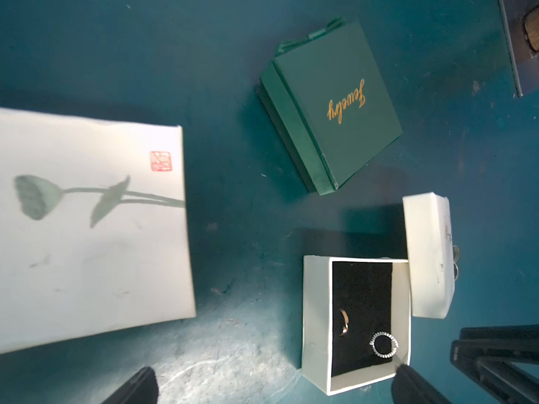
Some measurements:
Verify: TCP axis passes within 0.85 inches of the lift-off lid box seen at <315, 321>. Format: JSON
Answer: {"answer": false}
Range to the lift-off lid box seen at <315, 321> in inches? Format: JSON
Answer: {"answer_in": 6.7}
